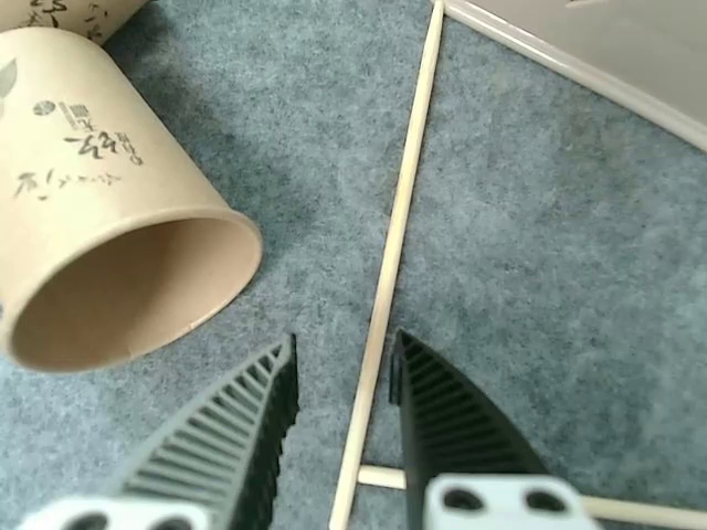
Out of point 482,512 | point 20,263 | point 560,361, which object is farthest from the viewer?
point 560,361

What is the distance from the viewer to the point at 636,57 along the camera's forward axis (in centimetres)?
14.4

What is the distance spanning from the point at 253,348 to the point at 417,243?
59mm

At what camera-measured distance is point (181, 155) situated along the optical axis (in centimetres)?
12.9

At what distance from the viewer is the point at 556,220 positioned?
0.153 metres

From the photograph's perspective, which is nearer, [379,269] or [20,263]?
[20,263]

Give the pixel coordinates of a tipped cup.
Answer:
(112, 244)

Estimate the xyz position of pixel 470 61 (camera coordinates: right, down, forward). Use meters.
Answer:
(0.040, -0.062, 0.158)

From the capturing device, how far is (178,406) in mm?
152

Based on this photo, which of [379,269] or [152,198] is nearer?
[152,198]

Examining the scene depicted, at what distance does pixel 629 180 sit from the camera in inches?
5.99

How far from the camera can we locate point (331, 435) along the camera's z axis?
15.1cm

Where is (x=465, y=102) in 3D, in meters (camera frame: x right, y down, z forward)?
(0.039, -0.049, 0.158)

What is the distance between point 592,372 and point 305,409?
3.37 inches

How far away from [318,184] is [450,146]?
4.2 cm

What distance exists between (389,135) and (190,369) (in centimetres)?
9.5

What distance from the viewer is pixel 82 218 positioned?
0.337ft

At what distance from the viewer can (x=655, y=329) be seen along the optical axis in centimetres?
14.9

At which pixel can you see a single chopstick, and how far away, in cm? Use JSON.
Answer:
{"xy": [387, 277], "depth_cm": 15.1}
